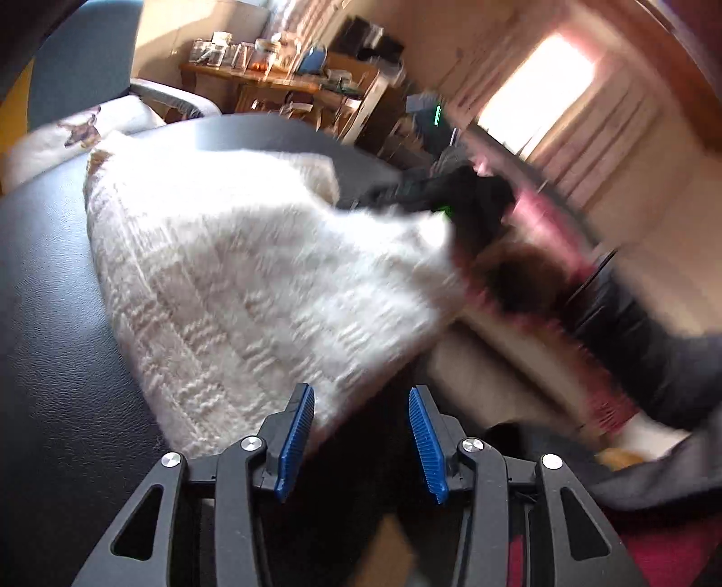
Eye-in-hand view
Compare the depth of the spot at (x=398, y=153) and the spot at (x=438, y=482); which is closer to the camera?
the spot at (x=438, y=482)
Let me check the distance from the spot at (x=542, y=110) to the spot at (x=404, y=80).
137cm
I'd like to know the distance between the spot at (x=358, y=144) and the spot at (x=398, y=153).
39cm
Judging from the image, how far is the spot at (x=525, y=116) from the spot at (x=330, y=448)?
300cm
Along the viewing direction, how far away is the spot at (x=358, y=144)?
225cm
What is the distance between the camera and the spot at (x=404, y=80)?
188cm
What distance separates the spot at (x=542, y=110) from the camera?
165cm
